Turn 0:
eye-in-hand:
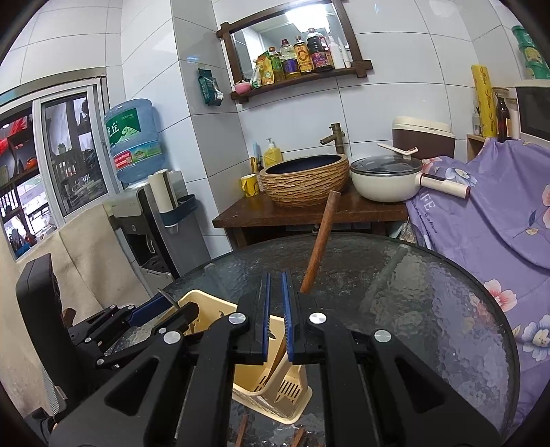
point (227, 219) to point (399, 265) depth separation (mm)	511
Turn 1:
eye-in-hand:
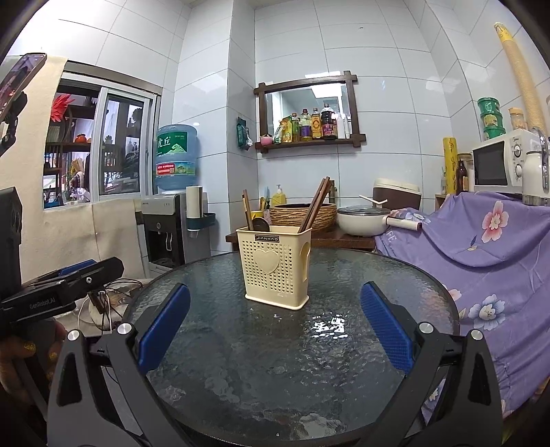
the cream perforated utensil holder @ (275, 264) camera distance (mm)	395
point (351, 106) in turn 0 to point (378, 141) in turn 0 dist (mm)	224
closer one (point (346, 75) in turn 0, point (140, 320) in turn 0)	point (140, 320) in turn 0
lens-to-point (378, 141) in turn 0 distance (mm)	923
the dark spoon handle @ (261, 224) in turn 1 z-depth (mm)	456
